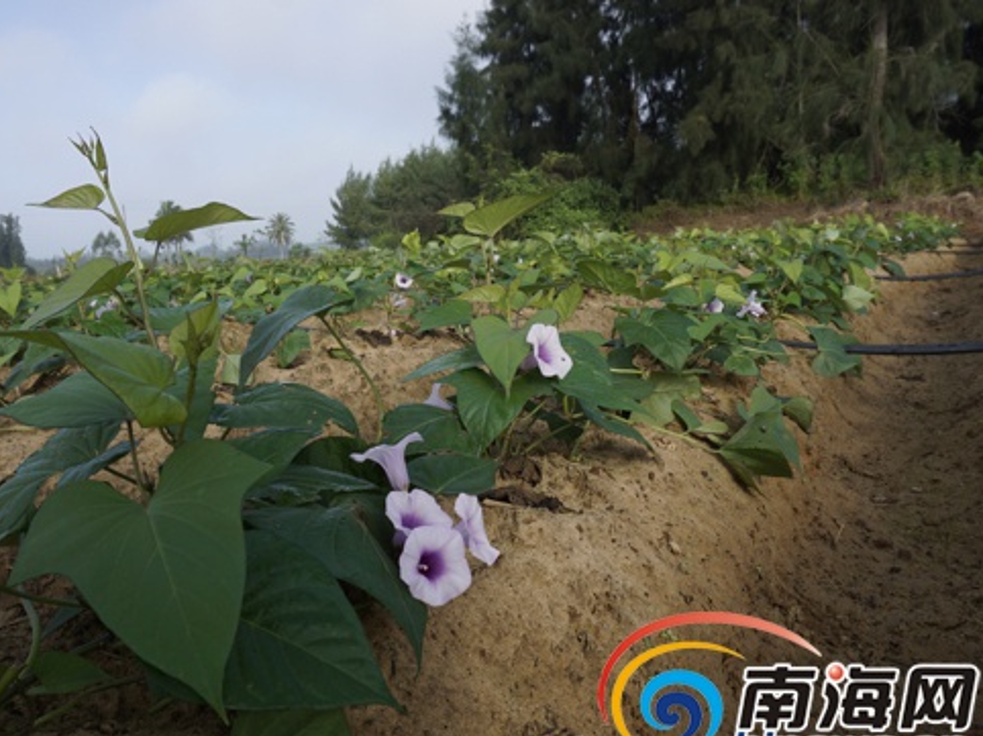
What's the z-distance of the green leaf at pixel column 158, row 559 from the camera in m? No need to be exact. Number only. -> 0.35
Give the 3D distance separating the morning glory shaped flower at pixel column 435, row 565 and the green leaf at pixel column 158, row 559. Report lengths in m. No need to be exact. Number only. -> 0.17
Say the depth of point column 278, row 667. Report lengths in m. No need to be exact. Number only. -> 0.38
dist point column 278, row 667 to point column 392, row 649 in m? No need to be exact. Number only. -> 0.18
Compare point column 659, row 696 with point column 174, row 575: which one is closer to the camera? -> point column 174, row 575
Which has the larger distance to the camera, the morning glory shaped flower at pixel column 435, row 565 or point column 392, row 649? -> point column 392, row 649
